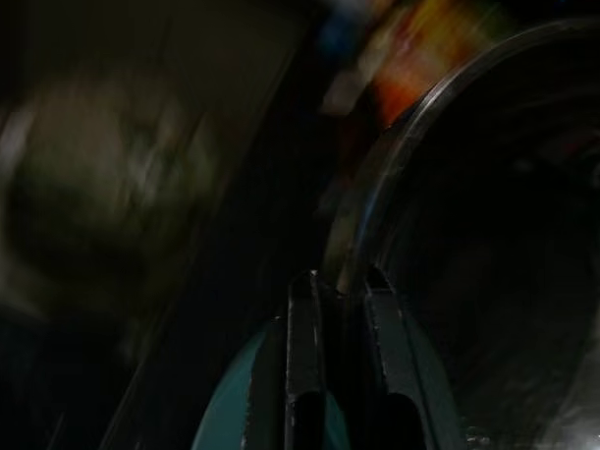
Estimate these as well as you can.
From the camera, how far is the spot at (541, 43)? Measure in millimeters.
Roughly 109 millimeters.

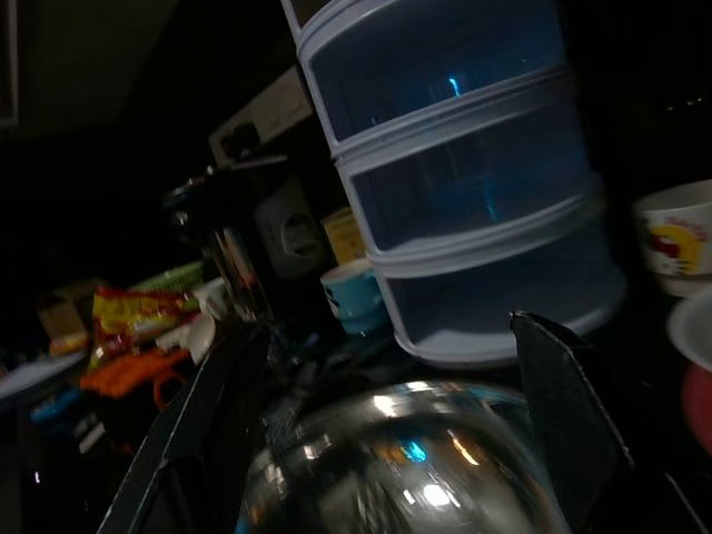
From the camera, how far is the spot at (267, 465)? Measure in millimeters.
Roughly 237 millimeters.

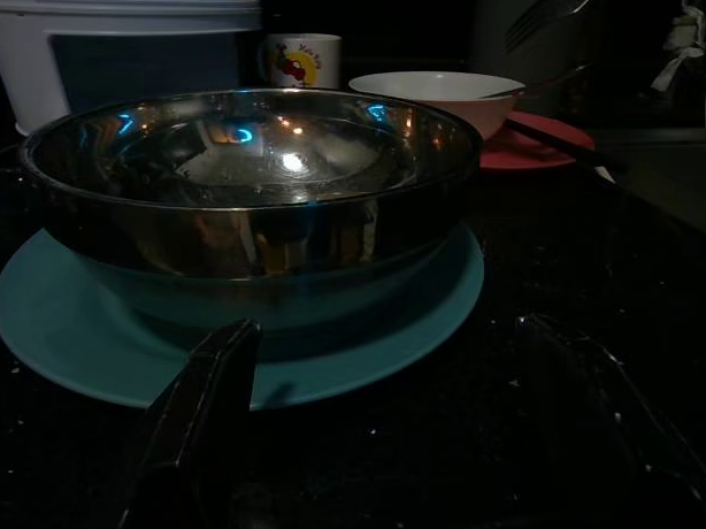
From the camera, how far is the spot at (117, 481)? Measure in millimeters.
Roughly 63 millimeters.

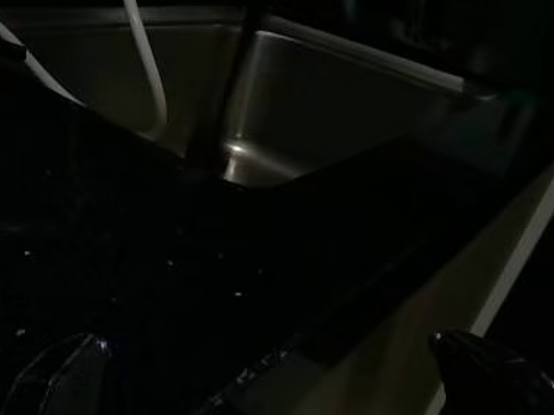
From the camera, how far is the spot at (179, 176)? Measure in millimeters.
Roughly 271 millimeters.

